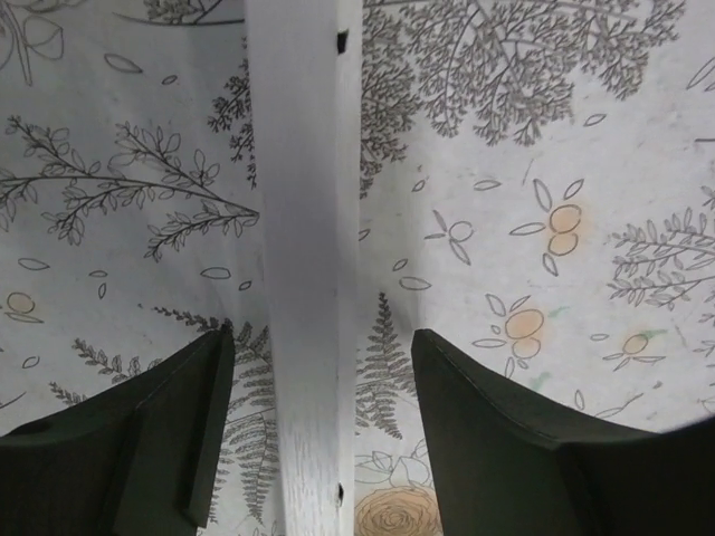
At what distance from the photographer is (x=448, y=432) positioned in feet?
0.344

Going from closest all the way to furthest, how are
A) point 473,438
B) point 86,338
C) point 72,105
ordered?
point 473,438 → point 72,105 → point 86,338

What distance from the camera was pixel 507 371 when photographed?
169mm

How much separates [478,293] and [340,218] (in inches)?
2.12

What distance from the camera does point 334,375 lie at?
0.146 metres

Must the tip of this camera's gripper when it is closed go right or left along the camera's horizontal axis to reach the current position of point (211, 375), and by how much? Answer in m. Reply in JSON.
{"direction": "left", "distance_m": 0.025}

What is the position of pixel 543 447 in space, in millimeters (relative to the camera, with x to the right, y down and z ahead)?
(23, 22, 60)

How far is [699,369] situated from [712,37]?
4.44 inches

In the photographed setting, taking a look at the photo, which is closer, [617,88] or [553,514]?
[553,514]

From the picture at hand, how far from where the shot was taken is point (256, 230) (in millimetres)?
135

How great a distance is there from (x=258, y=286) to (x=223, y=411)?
0.037m

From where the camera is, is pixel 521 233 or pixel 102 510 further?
pixel 521 233

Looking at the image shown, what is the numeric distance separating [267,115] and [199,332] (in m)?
0.070

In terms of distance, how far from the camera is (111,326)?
0.466ft

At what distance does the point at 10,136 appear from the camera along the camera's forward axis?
116 mm

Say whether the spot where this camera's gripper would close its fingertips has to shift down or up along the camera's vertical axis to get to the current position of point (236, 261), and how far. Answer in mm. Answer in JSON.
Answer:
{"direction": "up", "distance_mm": 22}

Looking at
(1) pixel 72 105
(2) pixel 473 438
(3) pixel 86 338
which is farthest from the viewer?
(3) pixel 86 338

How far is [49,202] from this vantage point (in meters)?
0.124

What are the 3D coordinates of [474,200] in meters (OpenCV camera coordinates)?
(0.033, -0.019, 0.140)

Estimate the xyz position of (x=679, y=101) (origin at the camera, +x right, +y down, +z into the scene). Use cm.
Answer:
(8.7, -4.5, 13.5)

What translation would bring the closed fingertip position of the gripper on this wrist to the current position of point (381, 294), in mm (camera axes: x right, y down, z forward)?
(19, -12, 1)

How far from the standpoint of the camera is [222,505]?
0.592ft

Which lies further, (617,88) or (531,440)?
(617,88)

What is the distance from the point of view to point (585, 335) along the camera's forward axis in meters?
0.166

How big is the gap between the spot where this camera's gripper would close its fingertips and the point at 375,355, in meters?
0.022

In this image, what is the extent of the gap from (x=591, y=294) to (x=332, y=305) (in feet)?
0.281

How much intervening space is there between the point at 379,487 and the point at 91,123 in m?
0.159
